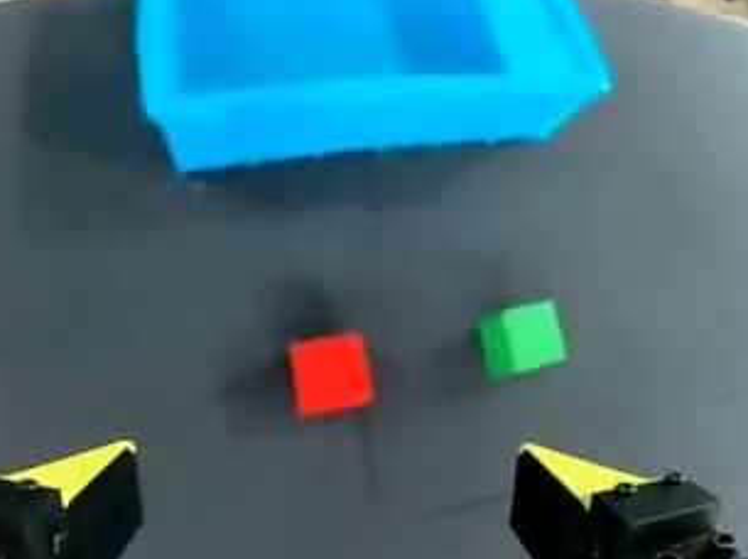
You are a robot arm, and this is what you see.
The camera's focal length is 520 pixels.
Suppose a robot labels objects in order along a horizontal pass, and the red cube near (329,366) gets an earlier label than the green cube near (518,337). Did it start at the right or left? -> left
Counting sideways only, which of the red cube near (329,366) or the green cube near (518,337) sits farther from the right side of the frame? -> the red cube
